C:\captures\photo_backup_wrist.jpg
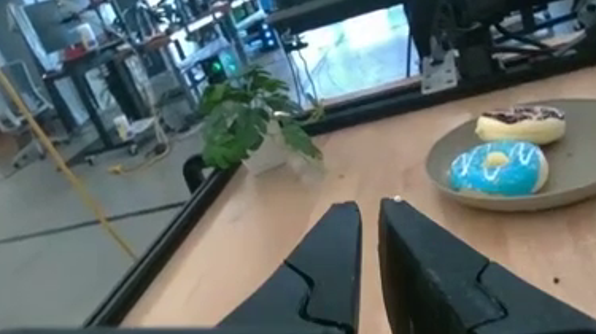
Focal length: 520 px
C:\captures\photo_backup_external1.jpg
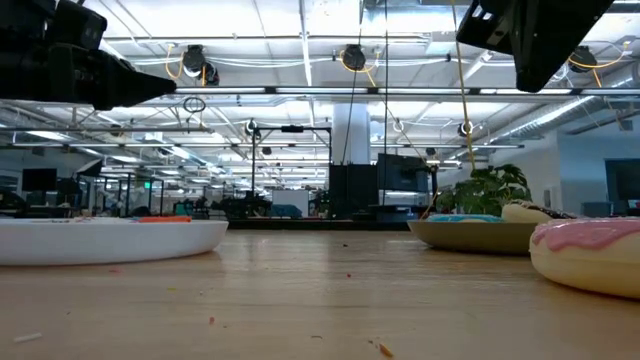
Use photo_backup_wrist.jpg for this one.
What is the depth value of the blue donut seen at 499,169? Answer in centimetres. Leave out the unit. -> 44.0
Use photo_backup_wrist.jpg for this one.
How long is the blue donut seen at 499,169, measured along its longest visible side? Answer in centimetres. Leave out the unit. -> 8.7
